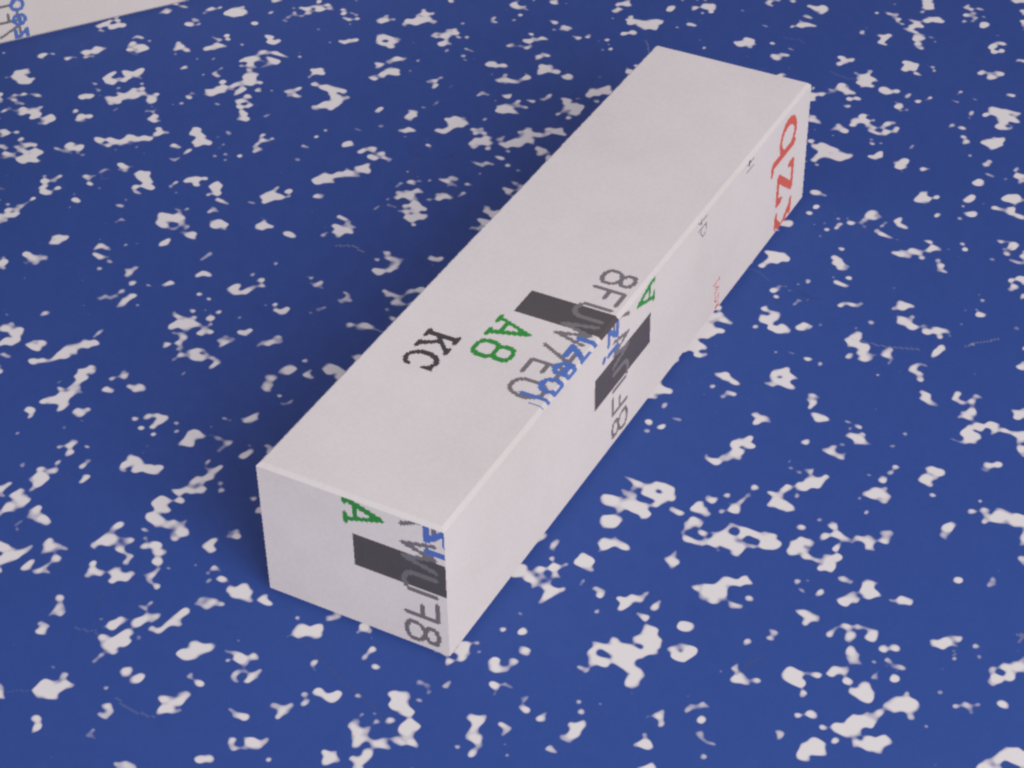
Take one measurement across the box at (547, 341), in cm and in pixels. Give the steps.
True size ~ 5.4 cm
Opposite edges: (447, 265), (637, 410)
Size in pixels = sqrt((637 - 447)**2 + (410 - 265)**2) = 239 px
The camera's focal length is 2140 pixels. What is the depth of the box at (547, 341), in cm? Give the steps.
Depth = focal length * true size / size in pixels = 2140 * 5.4 / 239 = 48.4 cm
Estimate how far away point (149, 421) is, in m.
0.48
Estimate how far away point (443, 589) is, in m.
0.41
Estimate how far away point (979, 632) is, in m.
0.43
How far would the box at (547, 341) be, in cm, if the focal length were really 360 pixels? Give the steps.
Depth = focal length * true size / size in pixels = 360 * 5.4 / 239 = 8.1 cm
